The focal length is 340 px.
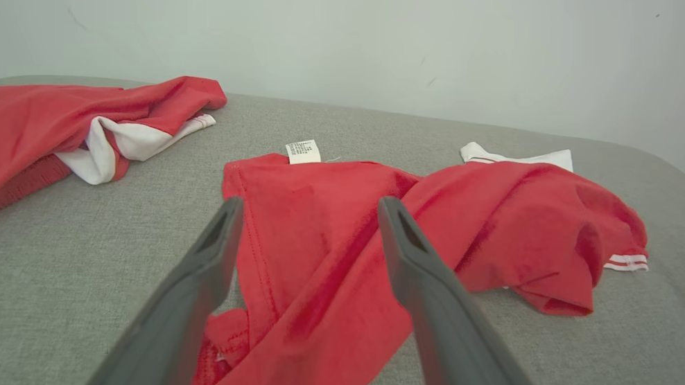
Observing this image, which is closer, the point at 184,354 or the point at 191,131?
the point at 184,354

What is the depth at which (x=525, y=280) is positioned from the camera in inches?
8.74

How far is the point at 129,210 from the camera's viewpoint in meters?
0.216

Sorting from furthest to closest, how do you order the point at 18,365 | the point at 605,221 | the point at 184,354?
the point at 605,221, the point at 18,365, the point at 184,354

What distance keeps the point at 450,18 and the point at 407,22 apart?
0.238 ft

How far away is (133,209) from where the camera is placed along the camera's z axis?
0.715 ft

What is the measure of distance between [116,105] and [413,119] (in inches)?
13.52

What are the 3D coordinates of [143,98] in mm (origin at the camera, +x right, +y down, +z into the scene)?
(-171, -81, 271)

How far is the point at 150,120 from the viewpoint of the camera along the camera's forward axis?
25.9 cm

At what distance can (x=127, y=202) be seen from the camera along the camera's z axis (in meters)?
0.221

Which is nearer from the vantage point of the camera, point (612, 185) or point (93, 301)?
point (93, 301)

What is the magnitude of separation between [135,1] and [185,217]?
0.404 meters

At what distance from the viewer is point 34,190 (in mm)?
205

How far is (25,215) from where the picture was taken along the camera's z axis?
0.194 metres

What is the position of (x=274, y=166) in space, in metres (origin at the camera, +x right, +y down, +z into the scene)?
(-0.052, -0.020, 0.254)

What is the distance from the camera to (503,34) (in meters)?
0.586

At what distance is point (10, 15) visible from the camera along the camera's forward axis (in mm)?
406

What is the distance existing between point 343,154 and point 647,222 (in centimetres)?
33.1

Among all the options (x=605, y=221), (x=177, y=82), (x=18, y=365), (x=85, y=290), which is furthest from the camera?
(x=177, y=82)

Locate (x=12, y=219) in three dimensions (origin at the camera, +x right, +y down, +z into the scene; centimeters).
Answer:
(-21.0, 1.8, 19.0)

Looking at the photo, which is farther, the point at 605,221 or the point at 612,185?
the point at 612,185

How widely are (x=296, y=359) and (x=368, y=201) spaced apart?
102mm

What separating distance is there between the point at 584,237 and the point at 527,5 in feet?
1.607
